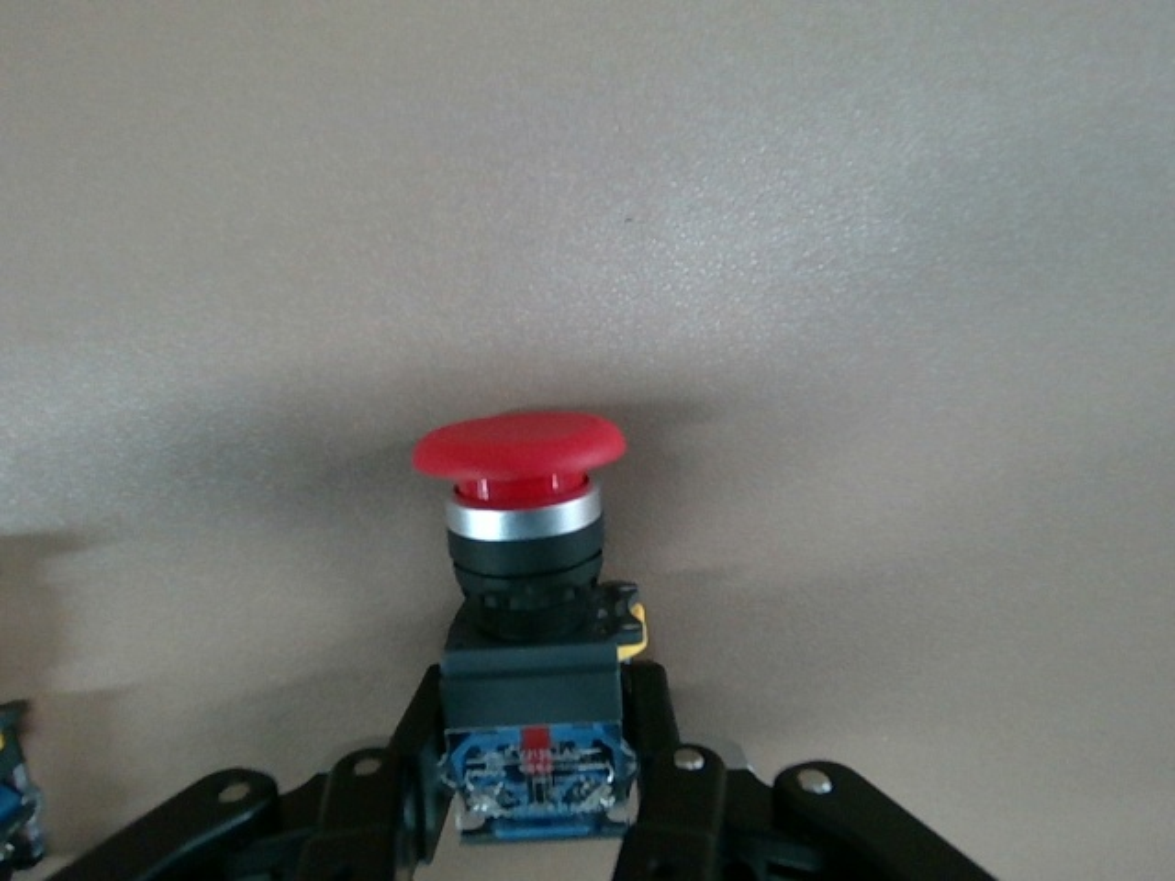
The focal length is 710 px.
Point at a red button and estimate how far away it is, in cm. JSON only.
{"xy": [511, 459], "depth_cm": 12.7}
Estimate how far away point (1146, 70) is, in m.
0.137
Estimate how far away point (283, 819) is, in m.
0.110
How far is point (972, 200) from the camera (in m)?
0.141
